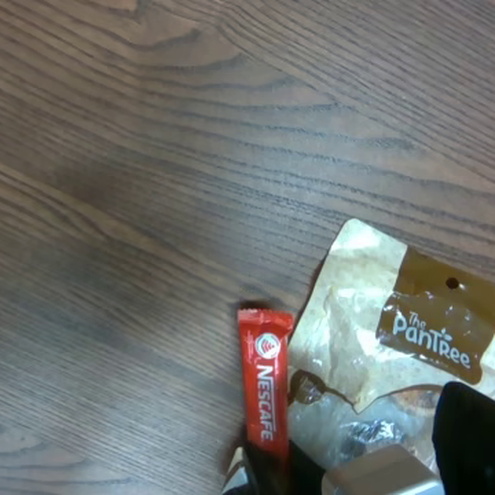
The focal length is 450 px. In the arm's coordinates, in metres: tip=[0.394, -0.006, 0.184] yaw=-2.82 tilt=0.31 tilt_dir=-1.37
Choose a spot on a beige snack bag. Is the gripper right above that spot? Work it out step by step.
Beige snack bag: at (407, 325)
Spot straight below the gripper: (184, 257)
Offset right in the picture ≈ 0.139 m
Offset up in the picture ≈ -0.039 m
Picture right, in the arm's axes = (cos(yaw), sin(yaw)) = (cos(-2.82), sin(-2.82)) = (-0.949, -0.316)
Picture up, in the arm's axes = (-sin(yaw), cos(yaw)) = (0.316, -0.949)
Move = offset right * picture right + offset up * picture up = 0.139 * (-0.949, -0.316) + (-0.039) * (0.316, -0.949) = (-0.144, -0.007) m
New position = tip + move = (0.394, -0.006) + (-0.144, -0.007) = (0.250, -0.013) m
Length of the move = sqrt((-0.144)^2 + (-0.007)^2) = 0.144 m
Lined up (within 0.02 m)? 0.144 >= 0.02, so no
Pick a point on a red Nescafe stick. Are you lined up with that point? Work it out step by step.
Red Nescafe stick: at (264, 325)
Spot straight below the gripper: (184, 257)
Offset right in the picture ≈ 0.051 m
Offset up in the picture ≈ -0.040 m
Picture right, in the arm's axes = (cos(yaw), sin(yaw)) = (cos(-2.82), sin(-2.82)) = (-0.949, -0.316)
Picture up, in the arm's axes = (-sin(yaw), cos(yaw)) = (0.316, -0.949)
Move = offset right * picture right + offset up * picture up = 0.051 * (-0.949, -0.316) + (-0.040) * (0.316, -0.949) = (-0.061, 0.022) m
New position = tip + move = (0.394, -0.006) + (-0.061, 0.022) = (0.333, 0.016) m
Length of the move = sqrt((-0.061)^2 + 0.022^2) = 0.065 m
Lined up (within 0.02 m)? 0.065 >= 0.02, so no
